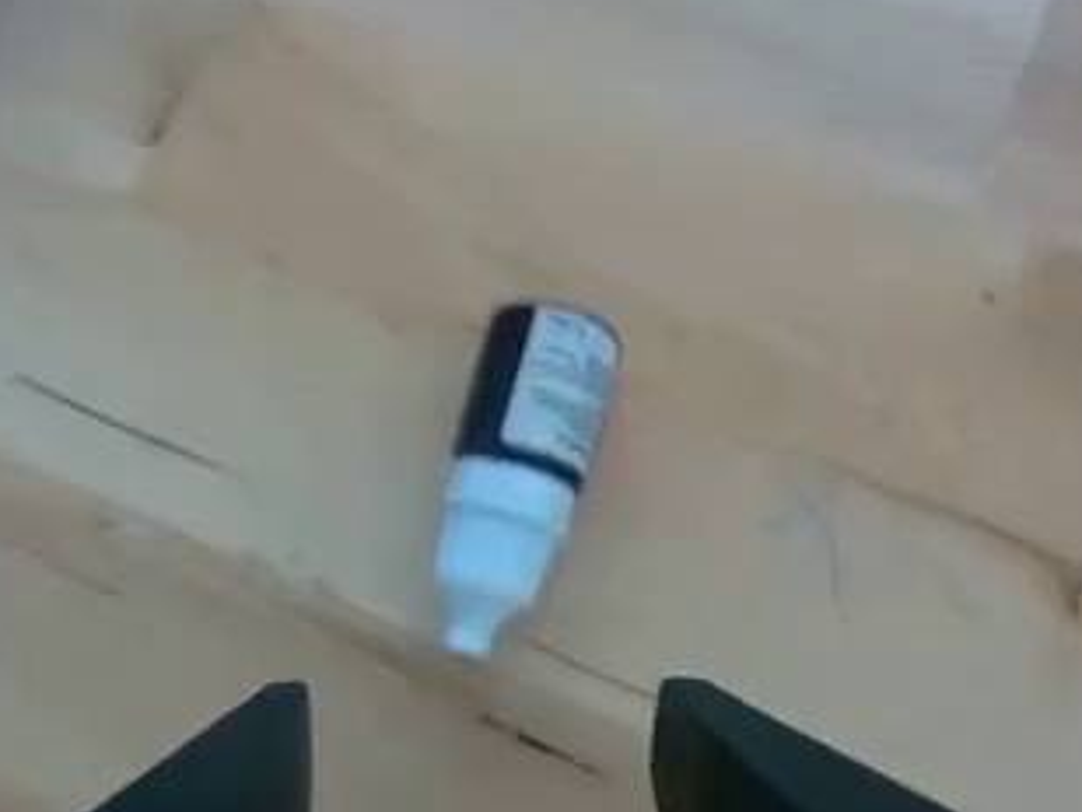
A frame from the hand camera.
[request] open gripper how much for the small bottle in mm?
[reply] 16 millimetres.
[request] depth from camera for the small bottle
[mm]
[reply] 153 millimetres.
[request] Figure out the length of the small bottle. [mm]
[reply] 49 millimetres.
